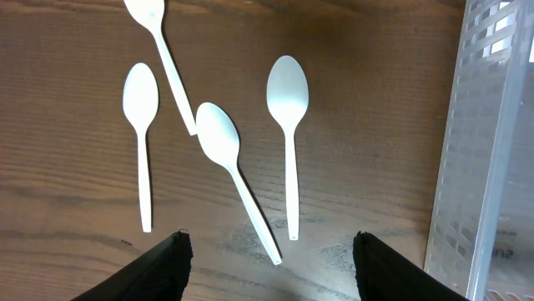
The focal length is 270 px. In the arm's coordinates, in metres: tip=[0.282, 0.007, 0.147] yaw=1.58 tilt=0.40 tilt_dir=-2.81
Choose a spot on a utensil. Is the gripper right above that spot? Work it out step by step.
Utensil: pixel (218, 132)
Going straight down, the gripper lands at: (290, 174)
Offset right in the picture ≈ -0.069 m
Offset up in the picture ≈ 0.038 m
Picture right, in the arm's axes = (cos(yaw), sin(yaw)) = (cos(1.58), sin(1.58)) = (-0.009, 1.000)
Picture up, in the arm's axes = (-sin(yaw), cos(yaw)) = (-1.000, -0.009)
Move = offset right * picture right + offset up * picture up = -0.069 * (-0.009, 1.000) + 0.038 * (-1.000, -0.009) = (-0.037, -0.069) m
Target = tip + move = (0.282, 0.007) + (-0.037, -0.069) = (0.245, -0.062) m
Distance to move = sqrt((-0.037)^2 + (-0.069)^2) = 0.078 m
Lined up (within 0.02 m)? 0.078 >= 0.02, so no
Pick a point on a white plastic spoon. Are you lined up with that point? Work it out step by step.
White plastic spoon: pixel (139, 94)
Going straight down, the gripper lands at: (290, 174)
Offset right in the picture ≈ -0.148 m
Offset up in the picture ≈ 0.073 m
Picture right, in the arm's axes = (cos(yaw), sin(yaw)) = (cos(1.58), sin(1.58)) = (-0.009, 1.000)
Picture up, in the arm's axes = (-sin(yaw), cos(yaw)) = (-1.000, -0.009)
Move = offset right * picture right + offset up * picture up = -0.148 * (-0.009, 1.000) + 0.073 * (-1.000, -0.009) = (-0.072, -0.149) m
Target = tip + move = (0.282, 0.007) + (-0.072, -0.149) = (0.210, -0.142) m
Distance to move = sqrt((-0.072)^2 + (-0.149)^2) = 0.165 m
Lined up (within 0.02 m)? 0.165 >= 0.02, so no
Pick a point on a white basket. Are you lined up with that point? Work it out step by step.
White basket: pixel (481, 263)
Going straight down, the gripper lands at: (290, 174)
Offset right in the picture ≈ 0.115 m
Offset up in the picture ≈ -0.034 m
Picture right, in the arm's axes = (cos(yaw), sin(yaw)) = (cos(1.58), sin(1.58)) = (-0.009, 1.000)
Picture up, in the arm's axes = (-sin(yaw), cos(yaw)) = (-1.000, -0.009)
Move = offset right * picture right + offset up * picture up = 0.115 * (-0.009, 1.000) + (-0.034) * (-1.000, -0.009) = (0.033, 0.115) m
Target = tip + move = (0.282, 0.007) + (0.033, 0.115) = (0.315, 0.122) m
Distance to move = sqrt(0.033^2 + 0.115^2) = 0.120 m
Lined up (within 0.02 m)? 0.120 >= 0.02, so no
